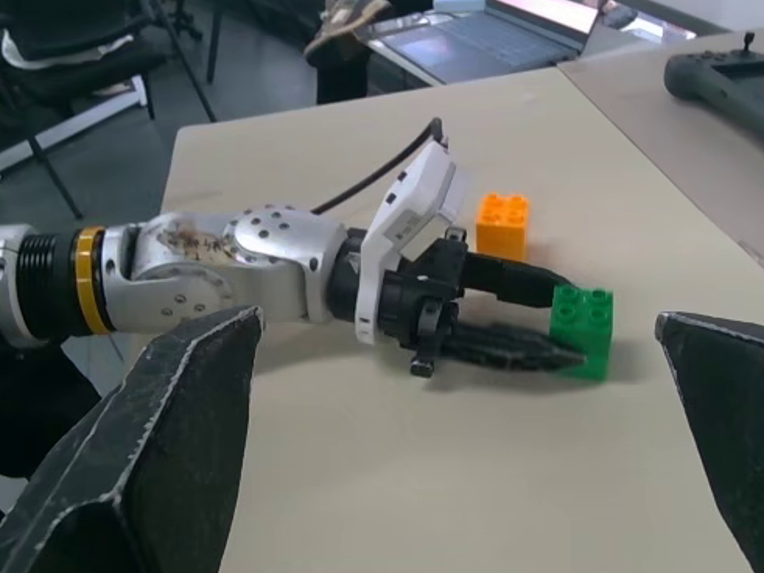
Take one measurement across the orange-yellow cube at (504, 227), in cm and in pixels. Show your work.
Real size ≈ 3.1 cm
Endpoints: (475, 226), (526, 228)
Apparent size = √((526 - 475)² + (228 - 226)²) = 51 px
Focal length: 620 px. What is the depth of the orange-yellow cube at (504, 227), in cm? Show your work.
Distance from the camera = focal length × real size / apparent size = 620 × 3.1 / 51 = 37.7 cm
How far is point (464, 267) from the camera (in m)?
0.349
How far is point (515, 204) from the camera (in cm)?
38.1
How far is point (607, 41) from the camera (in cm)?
108.8
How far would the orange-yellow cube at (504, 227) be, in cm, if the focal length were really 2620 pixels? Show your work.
Distance from the camera = focal length × real size / apparent size = 2620 × 3.1 / 51 = 159.3 cm
